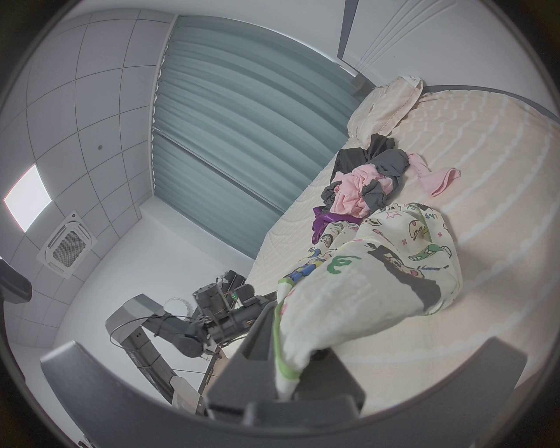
The point at <205, 153> appears at a camera distance of 1.82 metres.
The point at <193, 285> lies at roughly 2.61 metres from the camera.
Of the point at <150, 173> and the point at <213, 106>, nearest the camera position is the point at <213, 106>.
In this photo, of the point at <372, 122> and the point at <327, 171>, the more distant one is the point at <327, 171>.
